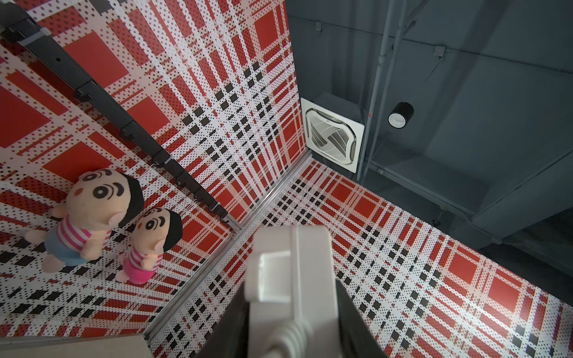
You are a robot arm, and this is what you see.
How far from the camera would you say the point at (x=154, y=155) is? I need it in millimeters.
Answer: 443 mm
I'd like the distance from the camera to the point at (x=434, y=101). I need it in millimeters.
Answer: 2416 mm
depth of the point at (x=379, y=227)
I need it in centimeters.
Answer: 80.0 cm
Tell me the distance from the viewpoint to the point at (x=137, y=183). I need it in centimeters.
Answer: 41.4 cm
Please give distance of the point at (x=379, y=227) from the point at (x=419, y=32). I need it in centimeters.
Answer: 225.9 cm
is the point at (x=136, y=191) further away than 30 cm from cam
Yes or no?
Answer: yes
